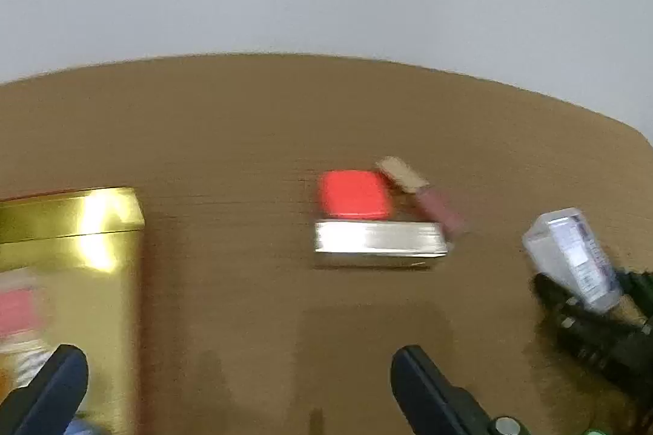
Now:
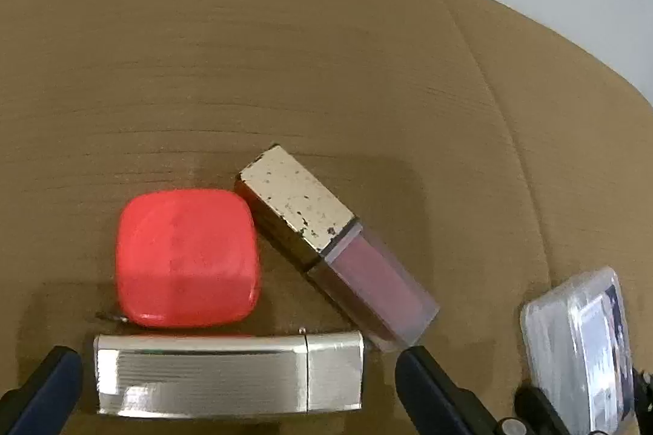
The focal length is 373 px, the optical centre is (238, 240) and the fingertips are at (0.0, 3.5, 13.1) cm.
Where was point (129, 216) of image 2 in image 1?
[327, 178]
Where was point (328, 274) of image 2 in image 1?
[418, 201]
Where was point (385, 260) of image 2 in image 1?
[444, 200]
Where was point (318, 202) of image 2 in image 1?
[411, 177]
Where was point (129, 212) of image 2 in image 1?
[327, 177]
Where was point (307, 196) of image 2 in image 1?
[406, 174]
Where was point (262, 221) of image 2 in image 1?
[387, 181]
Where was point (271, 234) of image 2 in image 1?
[391, 185]
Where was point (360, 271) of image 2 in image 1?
[433, 203]
